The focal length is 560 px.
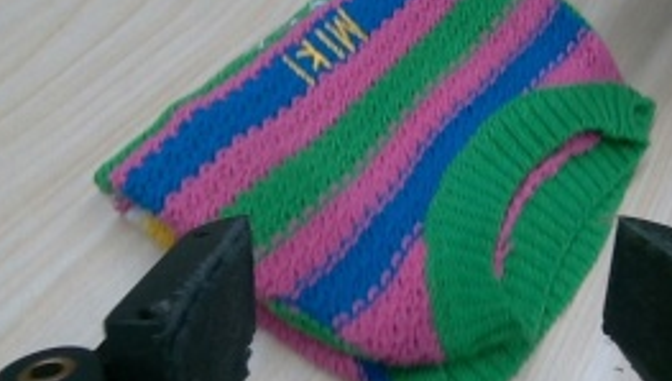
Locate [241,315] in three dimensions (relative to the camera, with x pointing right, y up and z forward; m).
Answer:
(-0.015, -0.020, 0.091)

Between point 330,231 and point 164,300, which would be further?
point 330,231

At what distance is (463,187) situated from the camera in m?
0.176

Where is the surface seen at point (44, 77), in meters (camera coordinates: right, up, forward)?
(-0.106, 0.041, 0.215)

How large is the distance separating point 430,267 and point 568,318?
50 millimetres

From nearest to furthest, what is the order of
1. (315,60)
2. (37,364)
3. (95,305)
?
(37,364), (95,305), (315,60)

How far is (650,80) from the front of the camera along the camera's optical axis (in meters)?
0.220

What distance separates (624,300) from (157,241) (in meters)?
0.137

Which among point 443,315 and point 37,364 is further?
point 443,315

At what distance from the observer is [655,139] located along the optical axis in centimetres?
20.4

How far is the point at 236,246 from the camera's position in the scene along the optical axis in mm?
90

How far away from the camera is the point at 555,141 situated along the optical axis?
181 mm

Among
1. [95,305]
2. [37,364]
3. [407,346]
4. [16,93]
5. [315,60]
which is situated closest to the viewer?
[37,364]

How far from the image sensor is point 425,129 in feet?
0.613

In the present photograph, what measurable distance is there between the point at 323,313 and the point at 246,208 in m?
0.038

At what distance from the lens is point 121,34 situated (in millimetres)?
227

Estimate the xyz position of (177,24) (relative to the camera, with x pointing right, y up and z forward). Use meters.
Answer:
(-0.062, 0.066, 0.231)

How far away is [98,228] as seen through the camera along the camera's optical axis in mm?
183

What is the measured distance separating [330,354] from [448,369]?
0.034 m

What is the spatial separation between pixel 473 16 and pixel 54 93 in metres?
0.156

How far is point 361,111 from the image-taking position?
18.7 cm

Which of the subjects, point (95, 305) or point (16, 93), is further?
point (16, 93)

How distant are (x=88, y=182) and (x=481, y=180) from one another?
13.0cm
